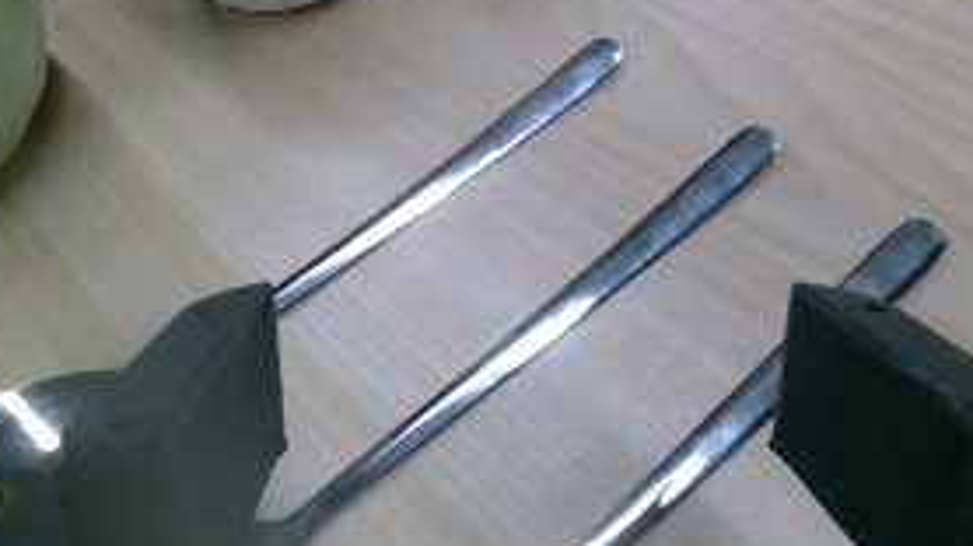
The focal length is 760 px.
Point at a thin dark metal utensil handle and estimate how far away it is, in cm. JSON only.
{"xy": [726, 173], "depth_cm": 17.1}
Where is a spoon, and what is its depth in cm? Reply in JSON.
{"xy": [890, 271], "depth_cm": 15.4}
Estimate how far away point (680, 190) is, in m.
0.17
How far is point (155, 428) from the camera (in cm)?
7.0
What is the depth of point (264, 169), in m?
0.19
